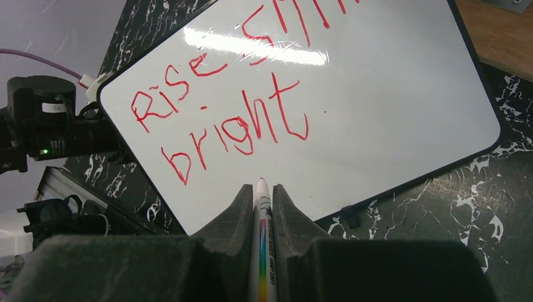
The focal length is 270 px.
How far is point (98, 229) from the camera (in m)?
0.55
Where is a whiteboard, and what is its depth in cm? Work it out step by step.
Pixel: (380, 110)
Opposite edges: (139, 162), (460, 32)
Size in pixels = √((460 - 139)² + (162 - 32)²) = 346 px
Physical size ≈ 41.1 cm
Distance = focal length · physical size / size in pixels = 270 · 41.1 / 346 = 32.1 cm
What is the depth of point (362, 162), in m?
0.32
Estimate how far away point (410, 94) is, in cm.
29.5
